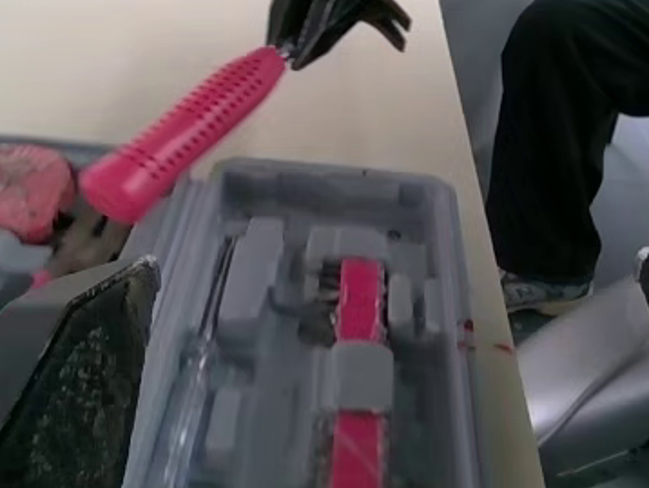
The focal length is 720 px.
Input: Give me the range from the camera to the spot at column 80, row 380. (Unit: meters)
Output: ~0.075 m
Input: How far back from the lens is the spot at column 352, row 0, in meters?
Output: ~0.309 m
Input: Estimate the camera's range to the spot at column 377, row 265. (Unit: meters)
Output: ~0.296 m
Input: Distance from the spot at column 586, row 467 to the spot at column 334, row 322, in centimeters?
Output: ~26.9 cm
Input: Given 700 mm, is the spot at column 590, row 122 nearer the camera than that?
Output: No
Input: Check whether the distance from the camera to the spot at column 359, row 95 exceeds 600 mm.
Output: No
